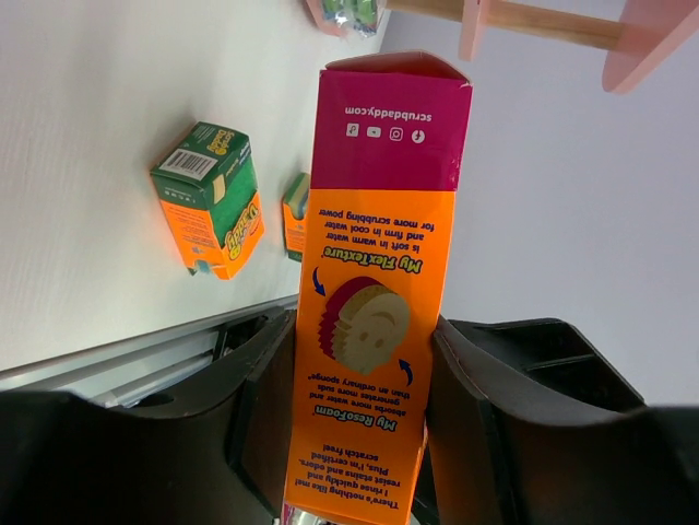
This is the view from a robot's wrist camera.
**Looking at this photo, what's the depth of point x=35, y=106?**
21.9 cm

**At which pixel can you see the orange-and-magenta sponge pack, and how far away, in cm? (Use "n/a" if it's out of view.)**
x=378, y=286, 11.7 cm

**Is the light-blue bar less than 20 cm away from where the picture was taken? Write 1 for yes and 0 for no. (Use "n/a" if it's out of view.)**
n/a

